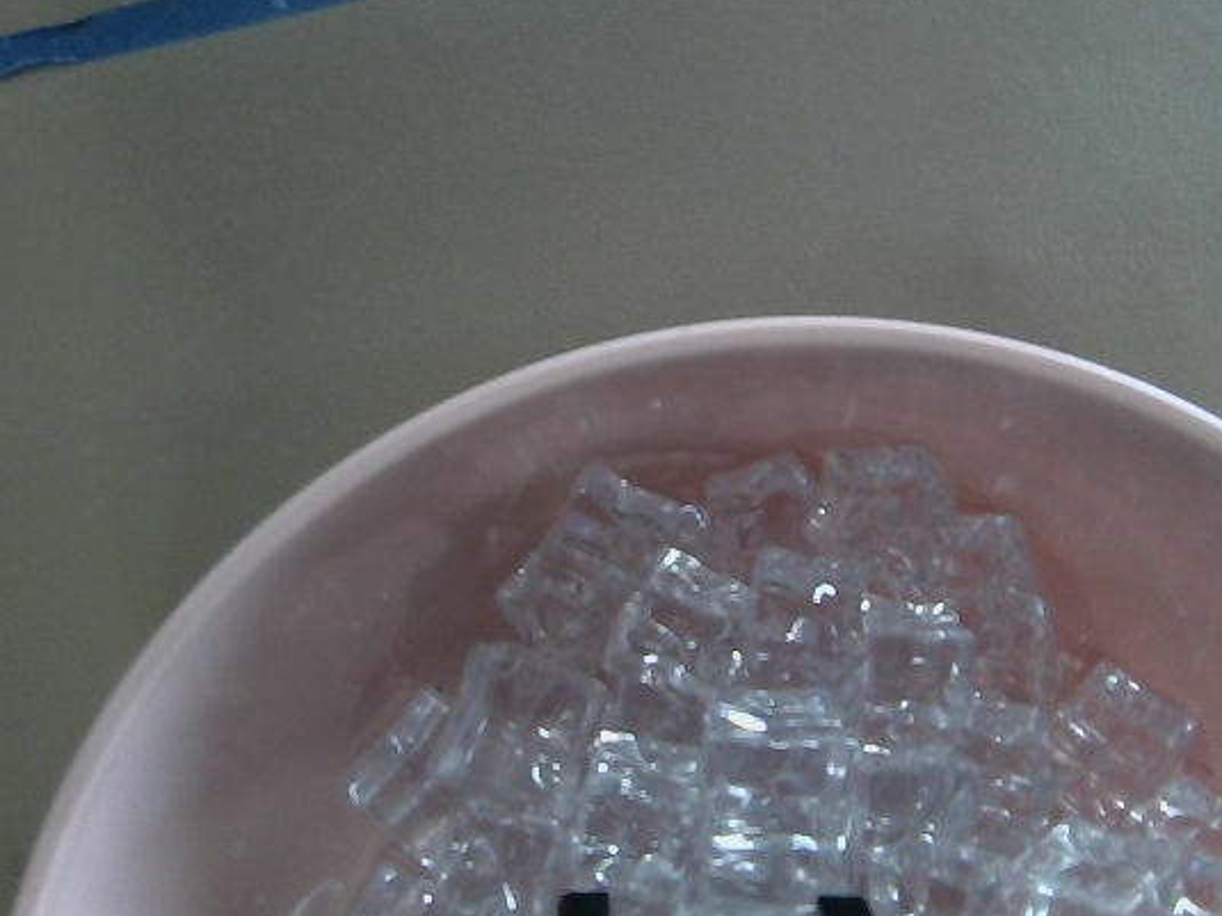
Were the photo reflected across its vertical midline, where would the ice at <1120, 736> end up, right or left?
left
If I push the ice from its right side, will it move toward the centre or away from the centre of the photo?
toward the centre
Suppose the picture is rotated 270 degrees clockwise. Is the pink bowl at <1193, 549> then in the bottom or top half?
top
